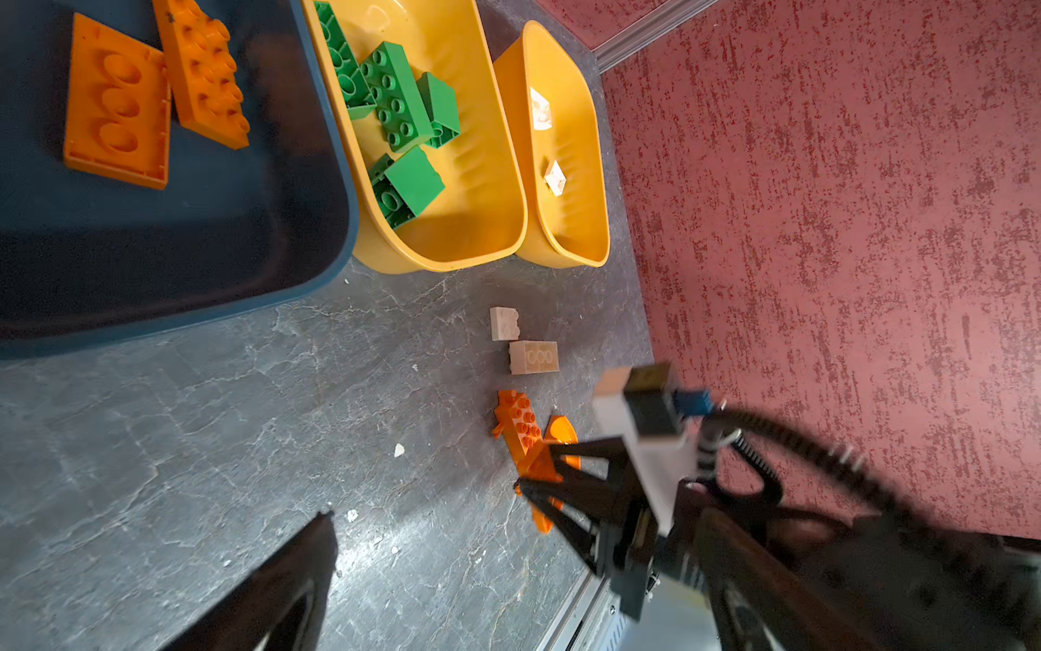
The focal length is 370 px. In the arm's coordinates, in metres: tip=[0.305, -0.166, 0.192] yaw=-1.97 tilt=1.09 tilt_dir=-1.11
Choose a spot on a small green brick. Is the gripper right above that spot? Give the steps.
Small green brick: pixel (439, 96)
Going straight down, the gripper lands at: (265, 477)
Error right in the picture ≈ 0.071 m
Error up in the picture ≈ 0.275 m
Picture right, in the arm's axes = (cos(yaw), sin(yaw)) = (cos(-1.97), sin(-1.97)) = (-0.389, -0.921)
Picture up, in the arm's axes = (-sin(yaw), cos(yaw)) = (0.921, -0.389)
Move = error right × picture right + error up × picture up = 0.071 × (-0.389, -0.921) + 0.275 × (0.921, -0.389) = (0.226, -0.172) m
New position = tip + move = (0.305, -0.166) + (0.226, -0.172) = (0.531, -0.338) m
Length of the move = √(0.226² + (-0.172)²) = 0.284 m
Lined up (within 0.02 m)? 0.284 ≥ 0.02, so no
